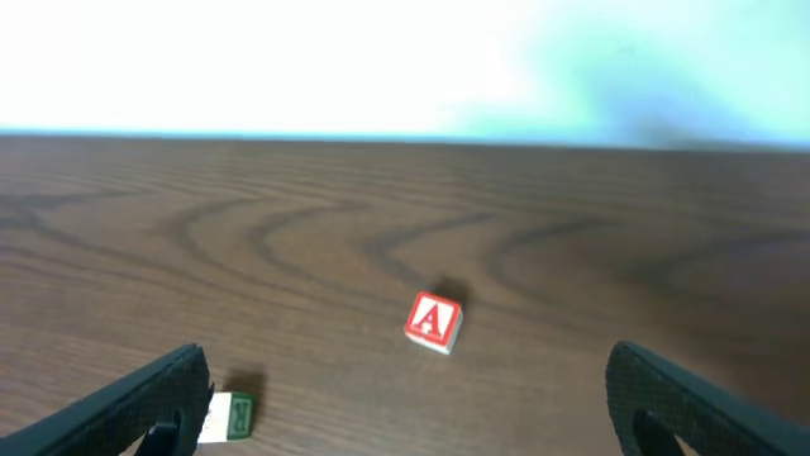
The red-and-white block width? Report lengths in m.
=> 0.03
